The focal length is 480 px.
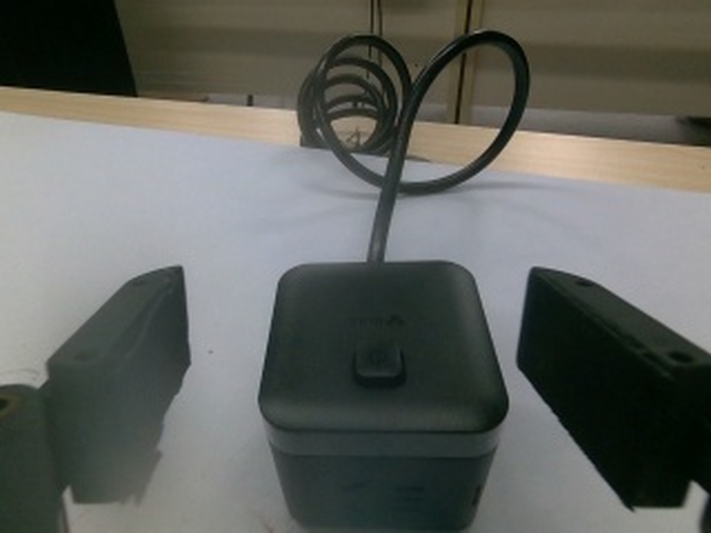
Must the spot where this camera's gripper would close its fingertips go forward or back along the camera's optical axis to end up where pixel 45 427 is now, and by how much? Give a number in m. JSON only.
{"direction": "back", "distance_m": 0.056}

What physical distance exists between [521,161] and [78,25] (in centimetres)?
113.3

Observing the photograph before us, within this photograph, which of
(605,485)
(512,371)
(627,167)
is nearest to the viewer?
(605,485)

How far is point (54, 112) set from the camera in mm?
459

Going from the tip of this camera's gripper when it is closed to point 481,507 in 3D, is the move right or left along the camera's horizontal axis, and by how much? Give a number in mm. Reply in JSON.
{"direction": "right", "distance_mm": 40}

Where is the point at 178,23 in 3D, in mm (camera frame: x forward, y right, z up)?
(1414, -536, 739)

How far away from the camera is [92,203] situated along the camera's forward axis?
29.3 cm

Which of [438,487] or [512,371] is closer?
[438,487]

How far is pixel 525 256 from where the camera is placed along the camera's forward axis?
0.24 metres

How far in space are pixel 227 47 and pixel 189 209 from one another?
4.373ft

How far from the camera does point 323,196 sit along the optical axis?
0.944 feet

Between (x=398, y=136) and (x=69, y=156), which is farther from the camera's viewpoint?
(x=69, y=156)

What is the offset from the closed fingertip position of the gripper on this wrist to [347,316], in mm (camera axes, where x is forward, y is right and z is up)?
(23, -1, -8)

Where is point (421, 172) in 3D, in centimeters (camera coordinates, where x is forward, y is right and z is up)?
(30.7, 4.0, 5.9)

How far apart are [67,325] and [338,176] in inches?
6.89

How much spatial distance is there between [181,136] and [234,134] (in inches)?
2.09

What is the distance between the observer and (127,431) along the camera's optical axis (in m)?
0.07

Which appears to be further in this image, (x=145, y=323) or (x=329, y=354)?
(x=329, y=354)

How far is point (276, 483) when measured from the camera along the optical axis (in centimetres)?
15.8

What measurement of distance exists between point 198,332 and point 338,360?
0.11m

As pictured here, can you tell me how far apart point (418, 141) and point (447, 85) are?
1059 mm

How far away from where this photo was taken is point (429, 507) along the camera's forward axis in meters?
0.14

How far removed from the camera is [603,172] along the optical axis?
33.3cm

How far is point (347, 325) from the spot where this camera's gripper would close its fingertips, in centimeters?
2.3

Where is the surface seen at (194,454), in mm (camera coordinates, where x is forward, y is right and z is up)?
(165, -57, -66)

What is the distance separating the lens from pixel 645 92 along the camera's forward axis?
124.3 cm

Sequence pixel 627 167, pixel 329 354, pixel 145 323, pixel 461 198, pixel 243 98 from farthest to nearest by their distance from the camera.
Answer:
1. pixel 243 98
2. pixel 627 167
3. pixel 461 198
4. pixel 329 354
5. pixel 145 323
